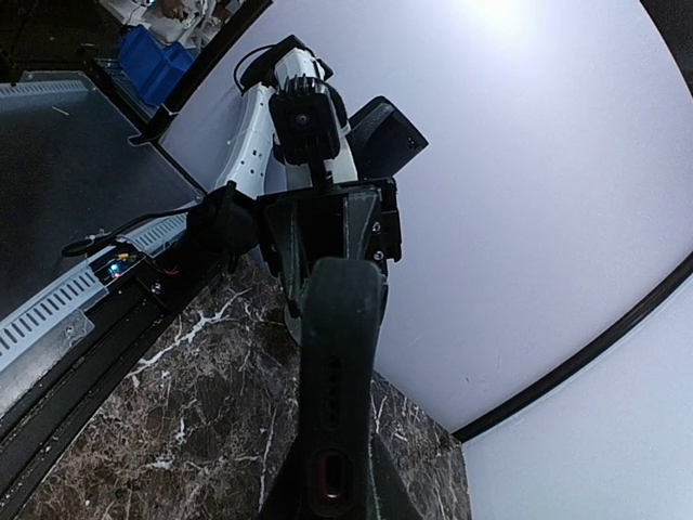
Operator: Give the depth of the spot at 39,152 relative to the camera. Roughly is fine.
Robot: Approx. 0.40 m.
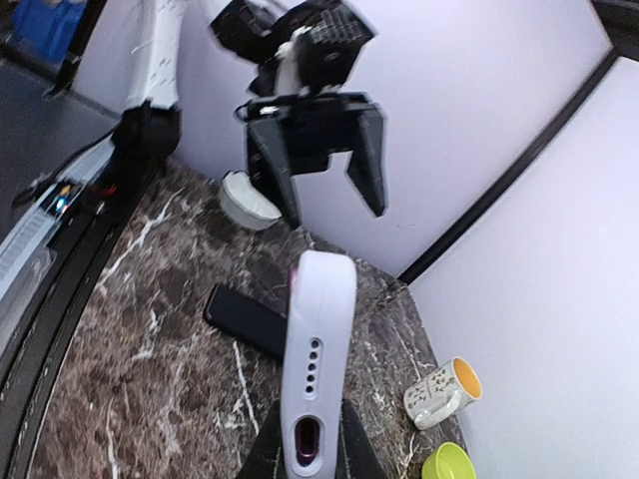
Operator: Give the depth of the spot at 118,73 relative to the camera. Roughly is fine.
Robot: Approx. 0.57 m.
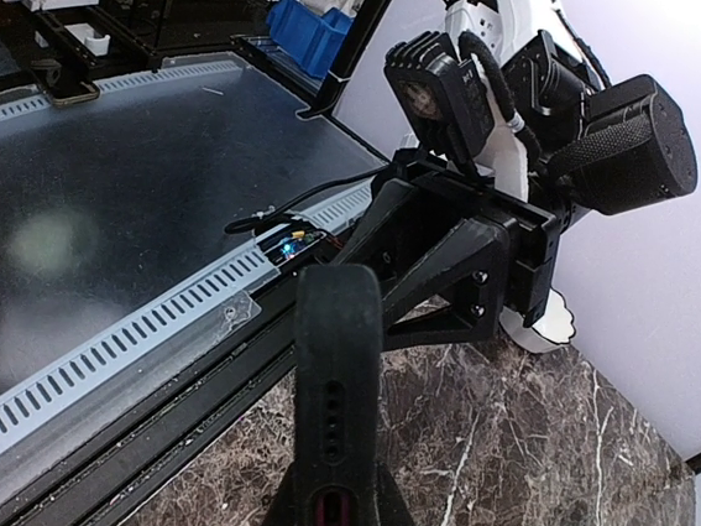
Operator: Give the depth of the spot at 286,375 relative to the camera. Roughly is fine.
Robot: Approx. 0.37 m.
